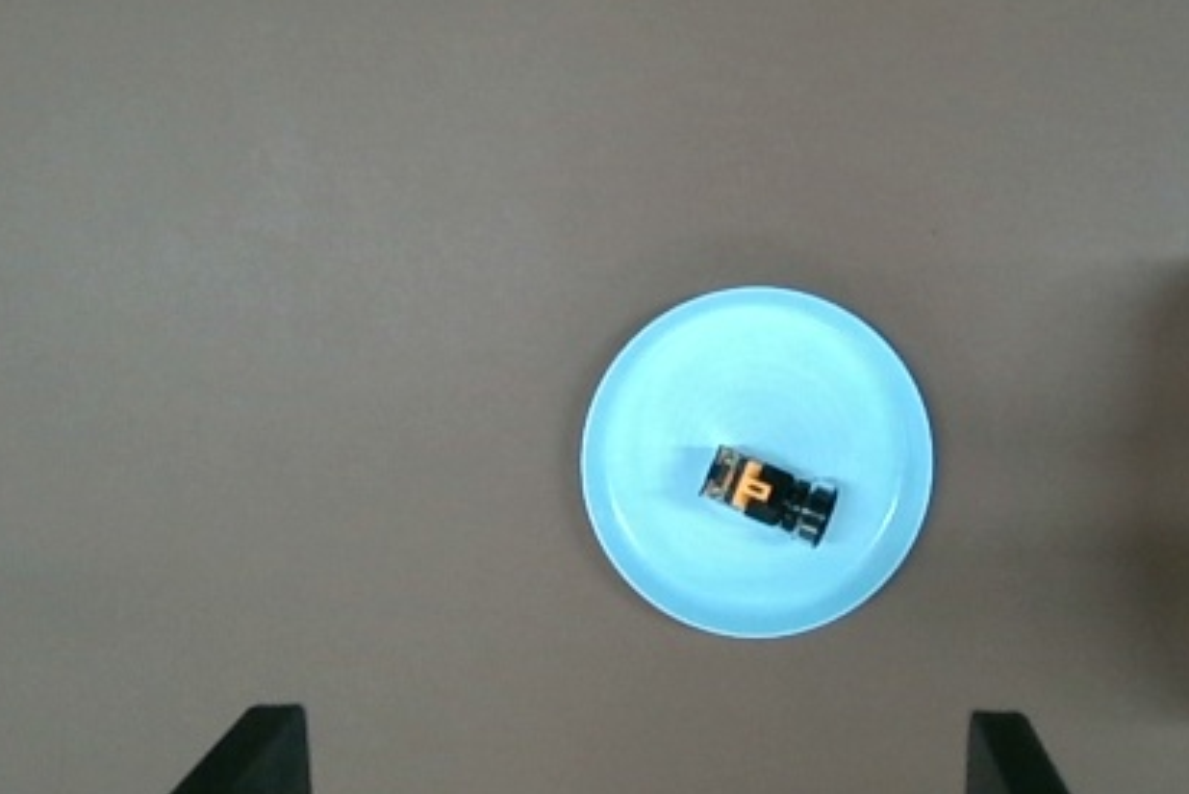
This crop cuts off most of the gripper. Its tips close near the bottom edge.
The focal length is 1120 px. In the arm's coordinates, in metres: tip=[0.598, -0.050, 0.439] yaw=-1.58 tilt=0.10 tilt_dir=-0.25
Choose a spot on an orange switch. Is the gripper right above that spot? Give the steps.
Orange switch: at (771, 489)
Where the gripper would land: (670, 476)
Gap right in the picture ≈ 0.052 m
Gap up in the picture ≈ -0.004 m
Picture right, in the arm's axes = (cos(yaw), sin(yaw)) = (cos(-1.58), sin(-1.58)) = (-0.009, -1.000)
Picture up, in the arm's axes = (-sin(yaw), cos(yaw)) = (1.000, -0.009)
Move = gap right × picture right + gap up × picture up = 0.052 × (-0.009, -1.000) + (-0.004) × (1.000, -0.009) = (-0.004, -0.052) m
New position = tip + move = (0.598, -0.050) + (-0.004, -0.052) = (0.594, -0.102) m
Distance to move = √((-0.004)² + (-0.052)²) = 0.052 m
Lined up (within 0.02 m)? 0.052 ≥ 0.02, so no
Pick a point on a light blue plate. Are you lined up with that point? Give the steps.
Light blue plate: at (656, 428)
Where the gripper would land: (670, 476)
Gap right in the picture ≈ -0.007 m
Gap up in the picture ≈ 0.026 m
Picture right, in the arm's axes = (cos(yaw), sin(yaw)) = (cos(-1.58), sin(-1.58)) = (-0.009, -1.000)
Picture up, in the arm's axes = (-sin(yaw), cos(yaw)) = (1.000, -0.009)
Move = gap right × picture right + gap up × picture up = -0.007 × (-0.009, -1.000) + 0.026 × (1.000, -0.009) = (0.026, 0.007) m
New position = tip + move = (0.598, -0.050) + (0.026, 0.007) = (0.624, -0.043) m
Distance to move = √(0.026² + 0.007²) = 0.027 m
Lined up (within 0.02 m)? 0.027 ≥ 0.02, so no
